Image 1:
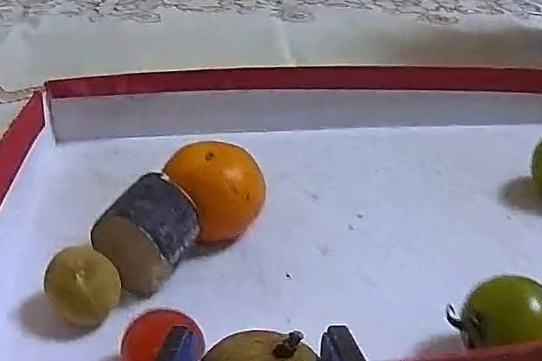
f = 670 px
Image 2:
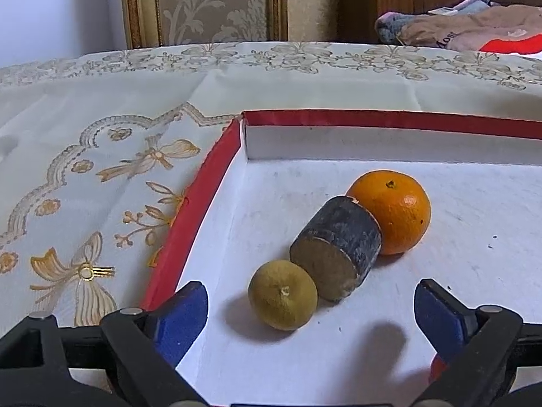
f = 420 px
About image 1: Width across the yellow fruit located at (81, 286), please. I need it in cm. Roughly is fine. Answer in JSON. {"answer_cm": 3}
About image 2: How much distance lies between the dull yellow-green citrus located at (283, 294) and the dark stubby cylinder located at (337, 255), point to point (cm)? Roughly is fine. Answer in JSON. {"answer_cm": 3}
